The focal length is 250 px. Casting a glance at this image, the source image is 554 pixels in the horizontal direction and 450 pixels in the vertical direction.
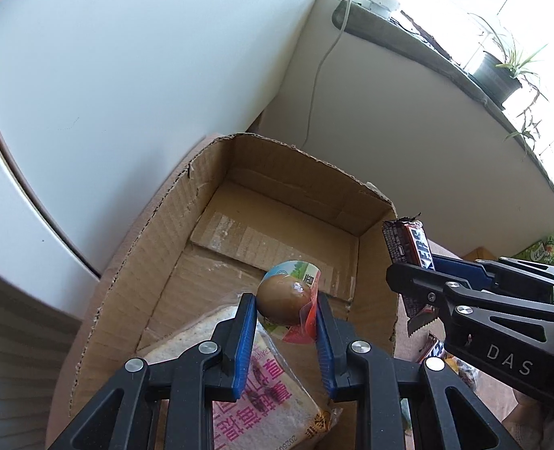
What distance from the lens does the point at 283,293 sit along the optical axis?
11.0 cm

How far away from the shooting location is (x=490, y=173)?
539 millimetres

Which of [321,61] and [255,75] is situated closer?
[255,75]

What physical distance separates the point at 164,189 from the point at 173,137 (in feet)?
0.171

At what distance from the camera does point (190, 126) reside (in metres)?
0.242

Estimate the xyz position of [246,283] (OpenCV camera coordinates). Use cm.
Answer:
(-2.5, 4.7, 19.7)

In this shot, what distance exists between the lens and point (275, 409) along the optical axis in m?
0.116

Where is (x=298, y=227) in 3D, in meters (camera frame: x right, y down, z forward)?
(0.021, 0.002, 0.239)

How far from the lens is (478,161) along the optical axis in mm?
533

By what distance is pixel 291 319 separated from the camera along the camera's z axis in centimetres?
10.7

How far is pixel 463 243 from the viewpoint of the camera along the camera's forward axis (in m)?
0.789

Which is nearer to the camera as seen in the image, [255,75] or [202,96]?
[202,96]

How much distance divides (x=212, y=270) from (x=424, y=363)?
167 mm

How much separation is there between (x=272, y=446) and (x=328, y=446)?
0.062 m

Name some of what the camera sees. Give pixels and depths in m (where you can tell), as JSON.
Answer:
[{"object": "potted plant", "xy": [498, 73]}, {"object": "open cardboard box", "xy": [160, 234], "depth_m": 0.153}, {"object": "packaged brown egg", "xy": [284, 297], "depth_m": 0.109}, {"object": "wrapped bread sandwich", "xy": [264, 404], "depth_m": 0.117}]

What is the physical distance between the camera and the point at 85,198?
0.407 feet

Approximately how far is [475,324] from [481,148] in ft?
2.366

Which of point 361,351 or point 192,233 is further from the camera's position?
point 192,233
